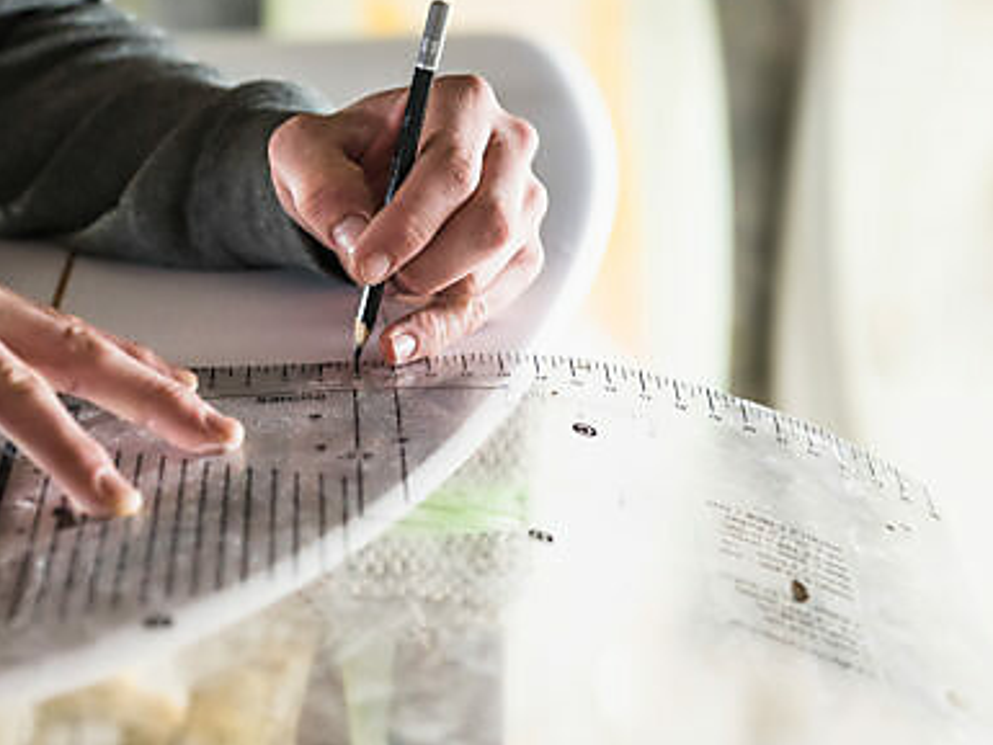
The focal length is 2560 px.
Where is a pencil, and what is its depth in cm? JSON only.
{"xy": [403, 153], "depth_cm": 98.9}
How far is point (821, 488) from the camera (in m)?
0.880
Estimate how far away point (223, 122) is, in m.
1.081
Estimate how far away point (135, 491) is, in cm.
84.4
